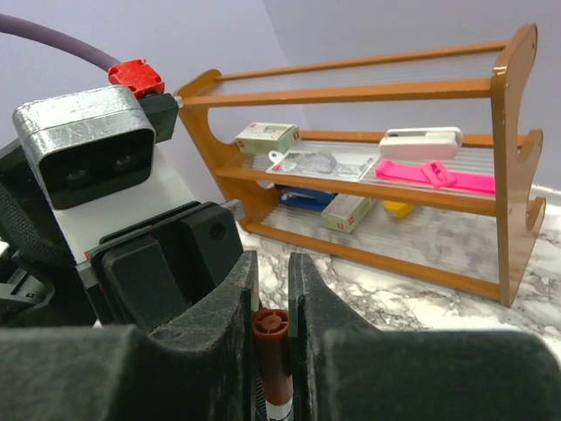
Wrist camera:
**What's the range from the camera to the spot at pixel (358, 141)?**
59.8 centimeters

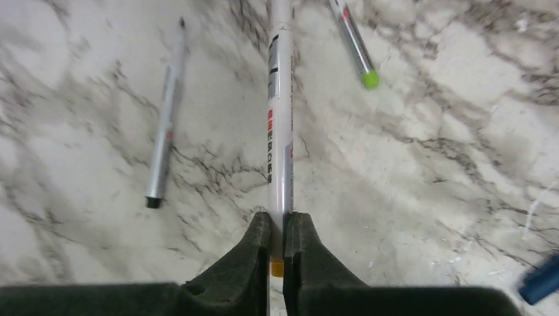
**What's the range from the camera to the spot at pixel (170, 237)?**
24.7 centimeters

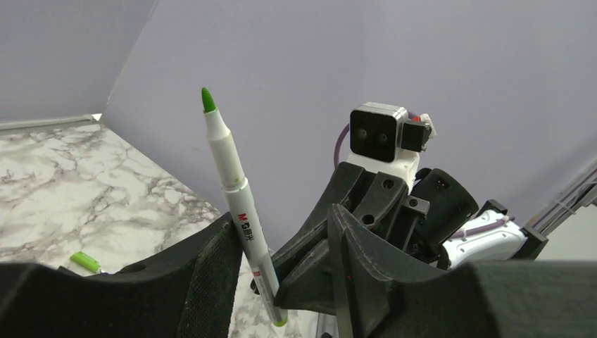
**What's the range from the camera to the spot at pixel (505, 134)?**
68.9 centimeters

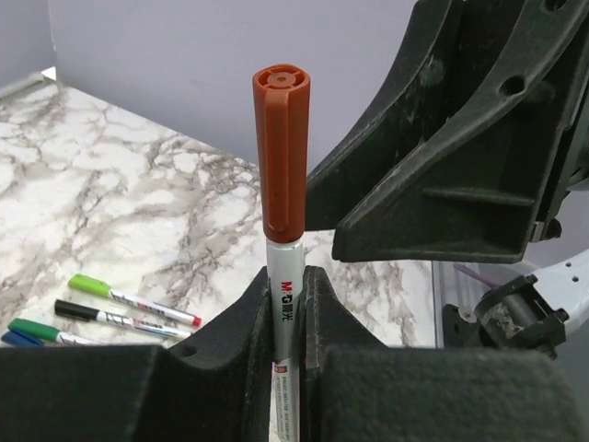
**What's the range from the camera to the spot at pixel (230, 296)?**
47.8 centimeters

